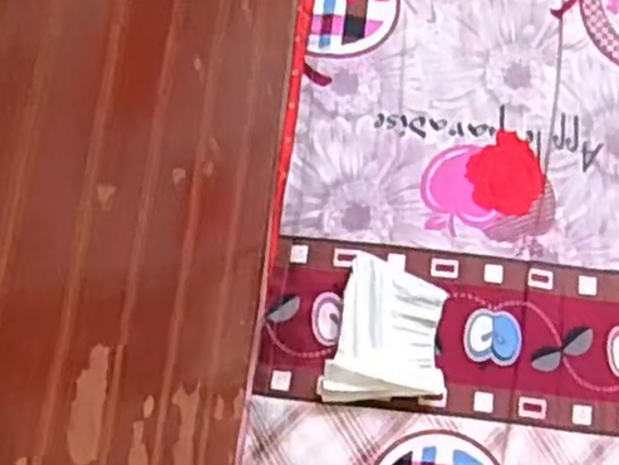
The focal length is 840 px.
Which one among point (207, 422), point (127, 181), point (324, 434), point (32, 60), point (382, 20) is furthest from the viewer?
point (382, 20)

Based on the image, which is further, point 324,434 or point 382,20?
point 382,20

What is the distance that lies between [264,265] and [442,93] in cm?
26.9

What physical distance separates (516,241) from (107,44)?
46.8 centimetres

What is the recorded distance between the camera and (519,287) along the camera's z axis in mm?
849

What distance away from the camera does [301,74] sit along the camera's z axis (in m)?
0.914

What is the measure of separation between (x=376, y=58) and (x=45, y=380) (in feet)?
1.749

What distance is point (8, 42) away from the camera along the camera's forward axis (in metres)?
0.515

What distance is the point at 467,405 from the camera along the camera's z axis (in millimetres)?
820

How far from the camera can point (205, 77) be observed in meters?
0.715

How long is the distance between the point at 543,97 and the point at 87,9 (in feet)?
1.696

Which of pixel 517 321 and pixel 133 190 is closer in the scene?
pixel 133 190

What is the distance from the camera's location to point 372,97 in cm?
90.3

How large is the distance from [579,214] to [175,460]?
19.24 inches

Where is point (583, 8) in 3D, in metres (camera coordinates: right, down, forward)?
(0.308, -0.252, 0.937)

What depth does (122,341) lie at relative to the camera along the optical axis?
0.608m

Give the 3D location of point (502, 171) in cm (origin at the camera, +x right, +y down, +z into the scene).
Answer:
(20.5, -6.5, 88.5)

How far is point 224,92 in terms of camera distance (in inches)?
29.29

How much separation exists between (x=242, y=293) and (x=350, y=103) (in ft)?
0.842

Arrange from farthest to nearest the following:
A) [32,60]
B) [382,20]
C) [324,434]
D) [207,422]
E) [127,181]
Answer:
[382,20], [324,434], [207,422], [127,181], [32,60]

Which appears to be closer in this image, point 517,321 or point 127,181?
point 127,181

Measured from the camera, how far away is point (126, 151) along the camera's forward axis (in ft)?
2.029

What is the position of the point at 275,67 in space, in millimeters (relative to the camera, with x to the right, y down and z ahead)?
(-34, -165, 837)
